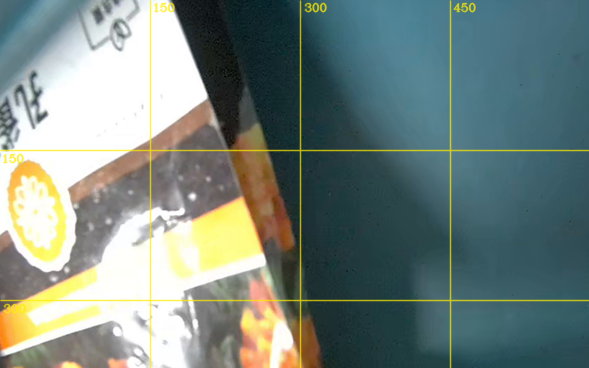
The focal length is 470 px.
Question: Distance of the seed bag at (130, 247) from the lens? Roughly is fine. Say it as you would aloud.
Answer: ninety-five millimetres

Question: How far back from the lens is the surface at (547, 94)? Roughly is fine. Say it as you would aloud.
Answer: seventy-six millimetres

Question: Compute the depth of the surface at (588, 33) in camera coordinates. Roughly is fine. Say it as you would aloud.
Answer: seventy-one millimetres

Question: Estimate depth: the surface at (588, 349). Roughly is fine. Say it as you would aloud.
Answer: eighty-three millimetres

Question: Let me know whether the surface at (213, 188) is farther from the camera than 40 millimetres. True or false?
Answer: true

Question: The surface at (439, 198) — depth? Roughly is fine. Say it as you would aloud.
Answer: eighty-eight millimetres

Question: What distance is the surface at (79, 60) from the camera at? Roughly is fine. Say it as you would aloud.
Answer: ninety-one millimetres

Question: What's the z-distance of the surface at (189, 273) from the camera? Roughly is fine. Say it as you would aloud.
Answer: eighty-nine millimetres

